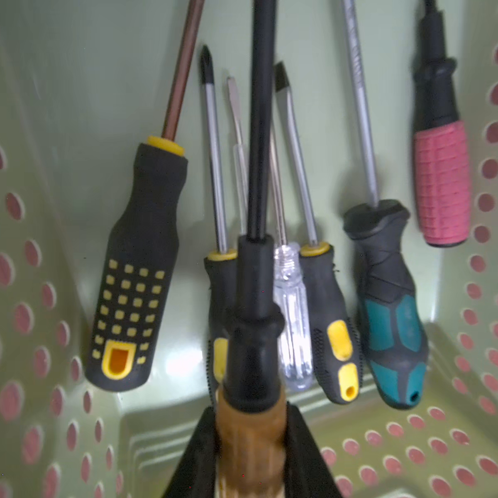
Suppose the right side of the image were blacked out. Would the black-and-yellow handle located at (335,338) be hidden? Yes
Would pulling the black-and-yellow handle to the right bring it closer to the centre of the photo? No
